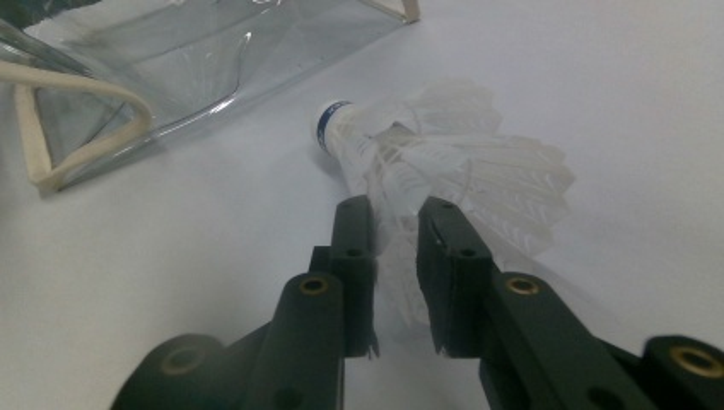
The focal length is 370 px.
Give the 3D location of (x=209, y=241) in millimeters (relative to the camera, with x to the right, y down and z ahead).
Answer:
(-65, 16, 158)

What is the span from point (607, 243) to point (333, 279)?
110mm

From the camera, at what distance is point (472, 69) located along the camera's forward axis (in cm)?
20.9

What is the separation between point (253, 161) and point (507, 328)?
154 millimetres

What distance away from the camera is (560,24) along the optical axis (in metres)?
0.223

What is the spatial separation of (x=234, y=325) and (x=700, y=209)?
17.3cm

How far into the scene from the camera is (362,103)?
203mm

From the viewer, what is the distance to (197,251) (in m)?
0.156

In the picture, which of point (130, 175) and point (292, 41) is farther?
point (292, 41)

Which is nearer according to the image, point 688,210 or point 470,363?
point 470,363

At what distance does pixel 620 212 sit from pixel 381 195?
3.95 inches

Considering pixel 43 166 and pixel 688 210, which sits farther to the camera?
pixel 43 166

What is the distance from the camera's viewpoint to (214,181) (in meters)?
0.181

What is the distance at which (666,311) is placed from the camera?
114 millimetres

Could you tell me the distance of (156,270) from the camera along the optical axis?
0.500ft

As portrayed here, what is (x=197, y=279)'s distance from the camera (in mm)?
147

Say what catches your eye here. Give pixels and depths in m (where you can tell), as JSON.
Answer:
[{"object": "clear plastic bag", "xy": [171, 58]}, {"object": "white feathered shuttlecock", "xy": [359, 135], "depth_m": 0.127}]

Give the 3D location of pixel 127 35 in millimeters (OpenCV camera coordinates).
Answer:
(-198, -143, 310)
